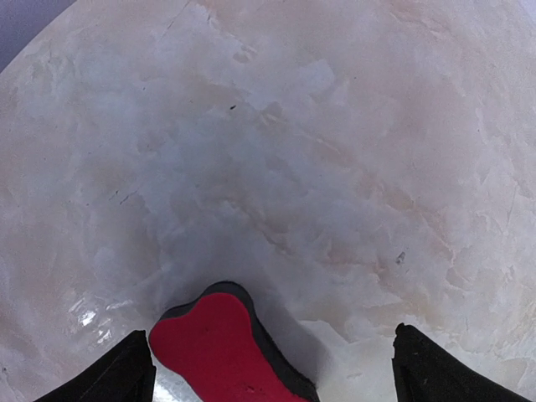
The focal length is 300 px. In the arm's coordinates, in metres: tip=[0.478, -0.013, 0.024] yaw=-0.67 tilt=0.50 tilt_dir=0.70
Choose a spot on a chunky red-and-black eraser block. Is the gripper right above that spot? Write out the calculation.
Chunky red-and-black eraser block: at (211, 339)
Going straight down, the gripper lands at: (272, 347)
Offset right in the picture ≈ -0.021 m
Offset up in the picture ≈ 0.007 m
Picture right, in the arm's axes = (cos(yaw), sin(yaw)) = (cos(-0.67), sin(-0.67)) = (0.784, -0.621)
Picture up, in the arm's axes = (-sin(yaw), cos(yaw)) = (0.621, 0.784)
Move = offset right * picture right + offset up * picture up = -0.021 * (0.784, -0.621) + 0.007 * (0.621, 0.784) = (-0.012, 0.019) m
Target = tip + move = (0.478, -0.013) + (-0.012, 0.019) = (0.466, 0.006) m
Length of the move = sqrt((-0.012)^2 + 0.019^2) = 0.022 m
Lined up (within 0.02 m)? 0.022 >= 0.02, so no
